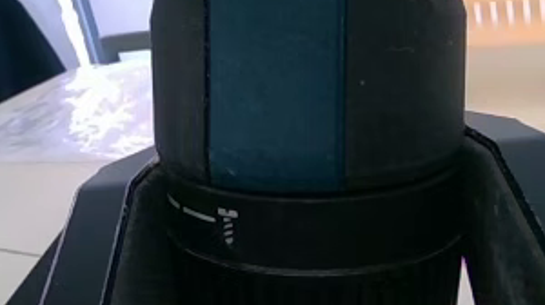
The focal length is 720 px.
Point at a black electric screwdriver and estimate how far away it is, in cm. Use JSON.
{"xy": [309, 19], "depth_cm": 7.4}
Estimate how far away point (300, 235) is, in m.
0.08
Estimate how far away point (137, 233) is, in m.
0.08
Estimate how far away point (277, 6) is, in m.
0.07
